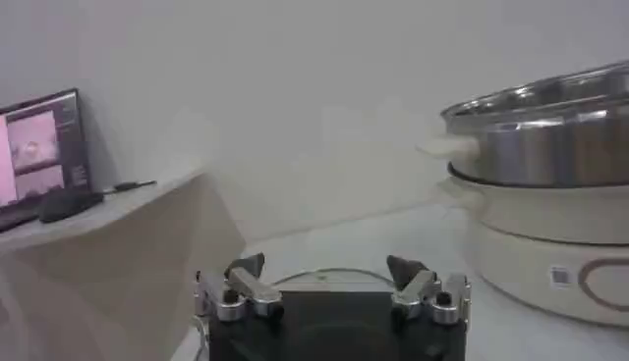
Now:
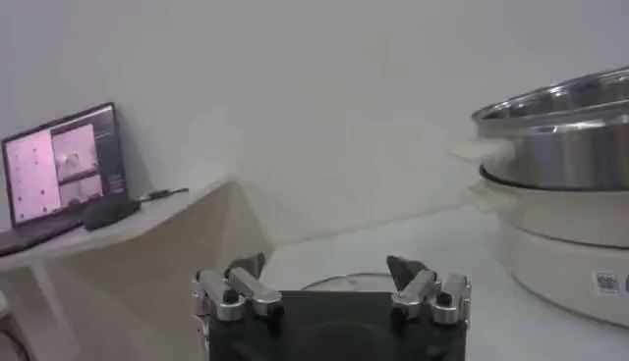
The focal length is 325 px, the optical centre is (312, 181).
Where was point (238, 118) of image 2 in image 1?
[210, 109]
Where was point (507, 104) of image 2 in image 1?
[476, 103]
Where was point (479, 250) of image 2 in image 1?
[447, 246]
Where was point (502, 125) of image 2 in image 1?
[468, 121]
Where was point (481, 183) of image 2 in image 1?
[449, 180]
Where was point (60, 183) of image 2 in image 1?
[17, 174]
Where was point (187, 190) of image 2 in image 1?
[155, 183]
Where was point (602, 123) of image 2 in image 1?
[562, 121]
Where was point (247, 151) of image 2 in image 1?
[219, 144]
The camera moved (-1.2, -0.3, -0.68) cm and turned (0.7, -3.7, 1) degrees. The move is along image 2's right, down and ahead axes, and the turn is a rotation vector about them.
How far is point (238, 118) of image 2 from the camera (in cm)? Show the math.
In image 1: (210, 109)
Lens distortion: small
Without the rotation = (210, 109) rotated by (-0.7, 3.7, -1) degrees = (232, 116)
Shift in x = 232 - 238 = -6 px, too small to triangulate
Estimated depth ~ 75.5 cm
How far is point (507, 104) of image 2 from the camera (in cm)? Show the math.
In image 1: (476, 103)
Lens distortion: small
Without the rotation = (476, 103) rotated by (-0.7, 3.7, -1) degrees = (501, 101)
Shift in x = 501 - 507 = -6 px, too small to triangulate
Estimated depth ~ 47.0 cm
